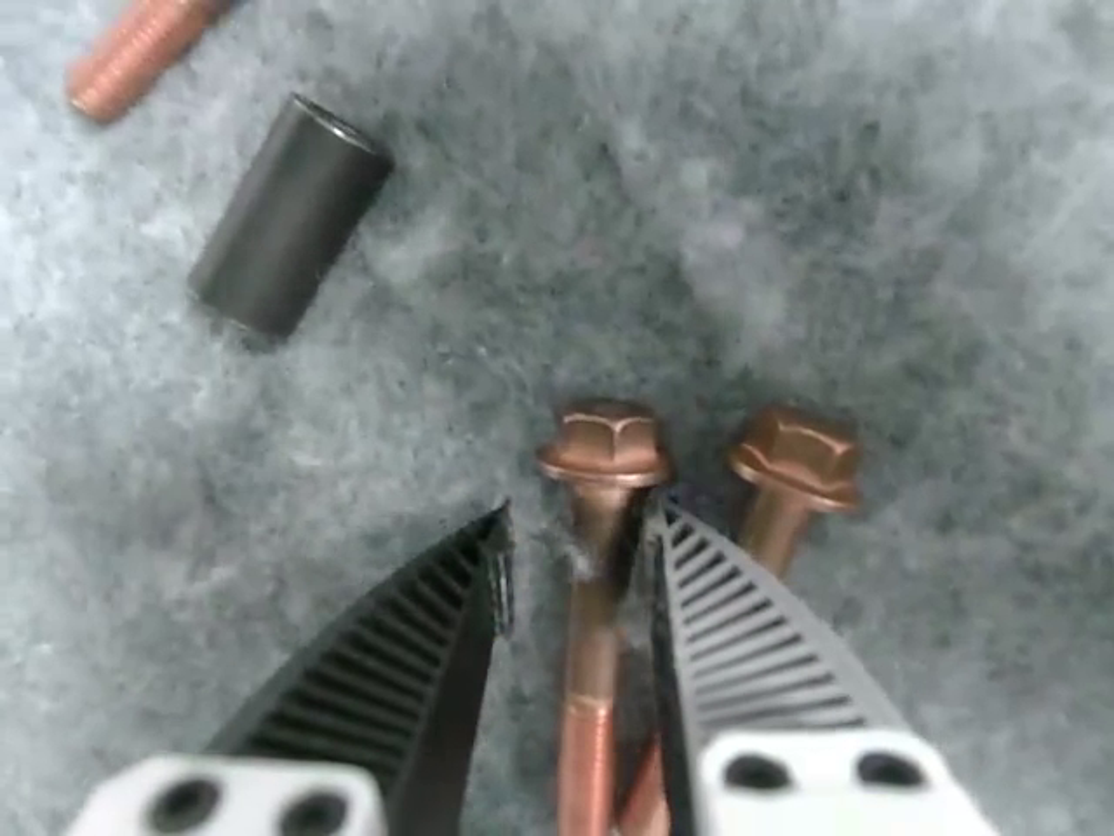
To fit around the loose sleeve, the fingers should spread 1.8 centimeters.
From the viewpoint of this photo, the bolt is 11.2 centimeters away.
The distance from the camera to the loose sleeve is 11.7 centimeters.
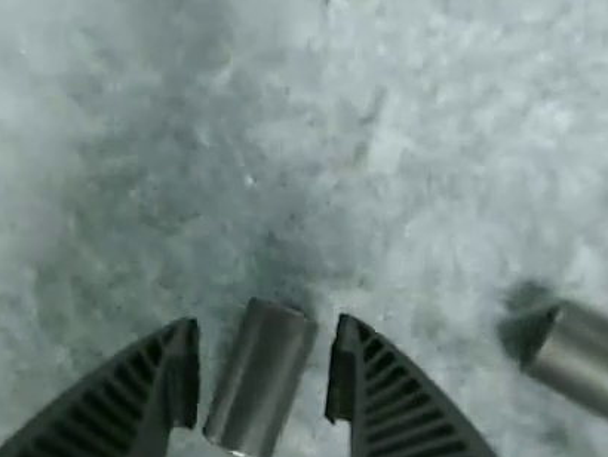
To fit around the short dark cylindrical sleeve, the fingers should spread 1.7 centimeters.
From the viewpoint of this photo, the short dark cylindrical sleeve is 15.1 centimeters away.
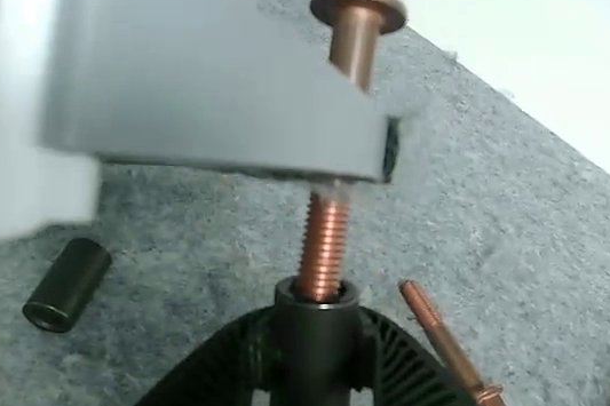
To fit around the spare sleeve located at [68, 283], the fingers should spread 1.8 centimeters.
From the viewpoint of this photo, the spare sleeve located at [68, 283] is 19.1 centimeters away.
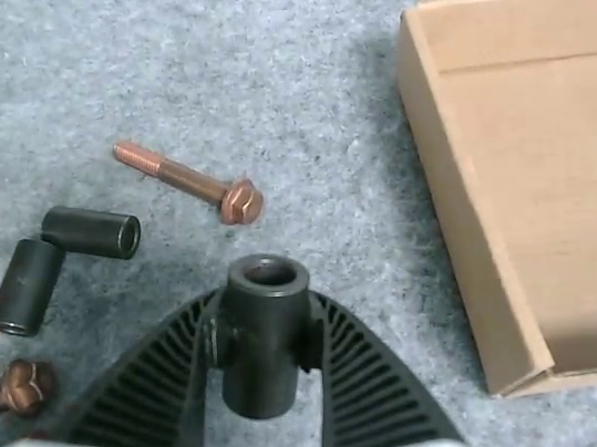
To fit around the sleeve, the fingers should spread 2.4 centimeters.
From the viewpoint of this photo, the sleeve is 11.1 centimeters away.
